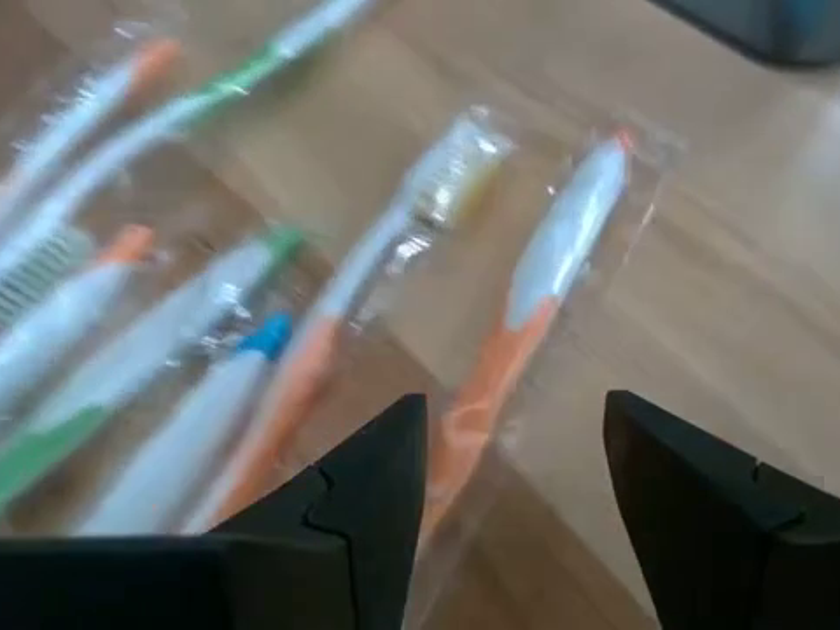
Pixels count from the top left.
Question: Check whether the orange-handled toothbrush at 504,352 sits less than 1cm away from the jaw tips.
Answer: Nope

